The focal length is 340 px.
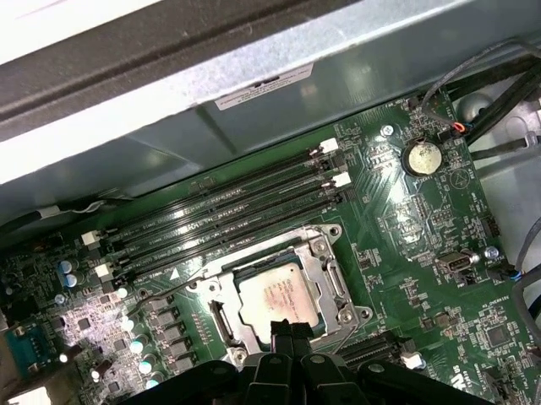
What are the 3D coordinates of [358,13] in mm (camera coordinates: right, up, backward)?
(15, 34, -57)

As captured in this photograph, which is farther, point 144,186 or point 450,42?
point 144,186

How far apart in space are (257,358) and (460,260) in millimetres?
145

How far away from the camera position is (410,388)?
93 millimetres

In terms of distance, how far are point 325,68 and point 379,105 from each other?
10.9 centimetres

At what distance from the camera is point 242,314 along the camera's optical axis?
204 mm

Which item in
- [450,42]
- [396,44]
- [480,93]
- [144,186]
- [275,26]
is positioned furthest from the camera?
[480,93]

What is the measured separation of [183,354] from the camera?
0.207 metres

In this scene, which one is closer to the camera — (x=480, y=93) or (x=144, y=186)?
(x=144, y=186)

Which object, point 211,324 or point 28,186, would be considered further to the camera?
point 211,324

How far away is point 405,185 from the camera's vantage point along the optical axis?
0.678 ft

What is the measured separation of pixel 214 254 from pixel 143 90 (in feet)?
0.520

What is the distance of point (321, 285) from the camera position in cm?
20.2

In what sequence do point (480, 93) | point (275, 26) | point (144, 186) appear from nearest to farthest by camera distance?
1. point (275, 26)
2. point (144, 186)
3. point (480, 93)

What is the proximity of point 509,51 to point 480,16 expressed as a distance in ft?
0.361

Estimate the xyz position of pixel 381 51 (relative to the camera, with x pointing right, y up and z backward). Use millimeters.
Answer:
(35, 49, -104)

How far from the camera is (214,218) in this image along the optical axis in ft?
0.678

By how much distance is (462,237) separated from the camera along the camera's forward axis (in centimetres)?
20.8

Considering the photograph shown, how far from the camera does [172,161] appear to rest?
0.524 feet

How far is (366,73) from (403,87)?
7.7 centimetres

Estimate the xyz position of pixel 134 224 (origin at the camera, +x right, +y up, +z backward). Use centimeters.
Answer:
(-8.5, -1.1, -20.7)

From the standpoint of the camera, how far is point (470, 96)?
0.722ft

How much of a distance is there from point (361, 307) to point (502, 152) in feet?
0.461
